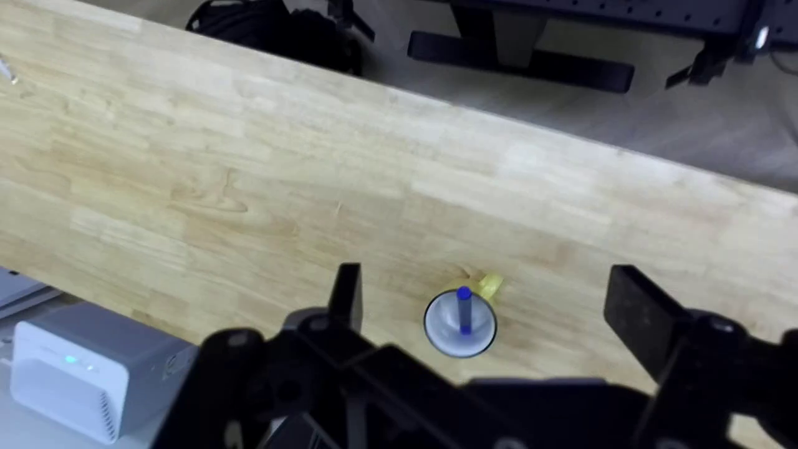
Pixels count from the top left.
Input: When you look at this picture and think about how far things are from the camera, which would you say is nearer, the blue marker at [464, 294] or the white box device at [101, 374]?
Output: The blue marker.
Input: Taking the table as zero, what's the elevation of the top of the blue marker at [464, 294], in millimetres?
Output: About 114mm.
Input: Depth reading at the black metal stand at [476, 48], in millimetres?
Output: About 1350mm.
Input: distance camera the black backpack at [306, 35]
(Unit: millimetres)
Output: About 1237mm.
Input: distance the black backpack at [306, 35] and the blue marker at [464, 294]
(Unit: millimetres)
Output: About 958mm.
